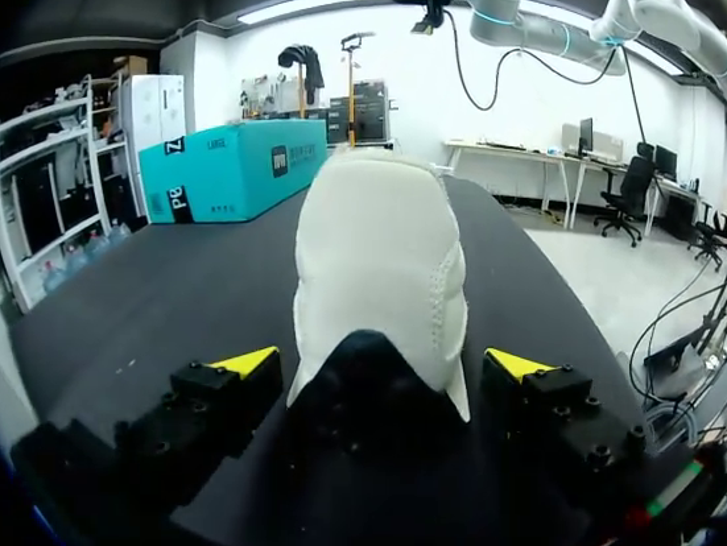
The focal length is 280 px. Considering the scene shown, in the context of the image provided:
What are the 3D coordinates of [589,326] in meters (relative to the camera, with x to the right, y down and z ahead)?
(0.177, 0.046, 0.164)

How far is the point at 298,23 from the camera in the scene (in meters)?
2.27

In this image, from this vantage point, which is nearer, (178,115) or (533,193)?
(178,115)

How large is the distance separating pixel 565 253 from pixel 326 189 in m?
2.40

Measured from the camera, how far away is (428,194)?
0.07m

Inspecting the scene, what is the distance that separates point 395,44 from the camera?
222.5 centimetres

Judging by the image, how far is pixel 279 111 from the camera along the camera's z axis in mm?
2842

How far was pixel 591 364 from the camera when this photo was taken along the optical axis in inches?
5.21

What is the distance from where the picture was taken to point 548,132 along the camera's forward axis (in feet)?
7.68

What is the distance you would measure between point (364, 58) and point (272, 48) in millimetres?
1246

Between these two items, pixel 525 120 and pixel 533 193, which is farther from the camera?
pixel 533 193

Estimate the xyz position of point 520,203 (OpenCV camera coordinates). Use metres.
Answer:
(1.914, -0.829, 2.936)

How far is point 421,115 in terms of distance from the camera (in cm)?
259.1

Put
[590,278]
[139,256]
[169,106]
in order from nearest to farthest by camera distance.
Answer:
[139,256], [590,278], [169,106]

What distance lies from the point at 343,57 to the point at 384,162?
2.68m

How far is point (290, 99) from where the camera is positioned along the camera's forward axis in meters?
2.76

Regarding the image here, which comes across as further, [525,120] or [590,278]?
[525,120]

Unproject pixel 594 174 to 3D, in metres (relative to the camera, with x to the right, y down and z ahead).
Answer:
(2.790, -1.151, 2.342)

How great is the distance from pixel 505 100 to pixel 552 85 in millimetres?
675

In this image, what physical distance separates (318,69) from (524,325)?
2.76 m

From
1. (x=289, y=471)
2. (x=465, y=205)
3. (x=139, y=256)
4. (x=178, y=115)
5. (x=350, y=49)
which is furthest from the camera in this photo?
(x=178, y=115)

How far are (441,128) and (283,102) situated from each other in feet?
6.23

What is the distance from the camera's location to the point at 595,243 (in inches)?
77.35
